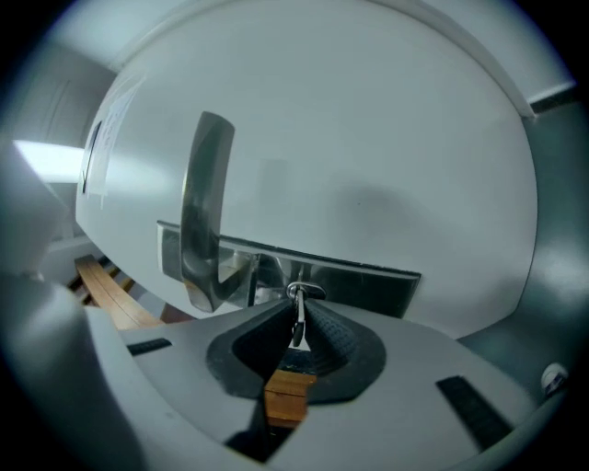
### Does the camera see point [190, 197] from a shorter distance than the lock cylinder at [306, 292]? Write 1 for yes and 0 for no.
1

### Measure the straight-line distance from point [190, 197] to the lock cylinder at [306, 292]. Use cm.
12.0

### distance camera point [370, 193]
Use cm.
11.8

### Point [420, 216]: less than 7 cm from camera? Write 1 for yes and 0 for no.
0

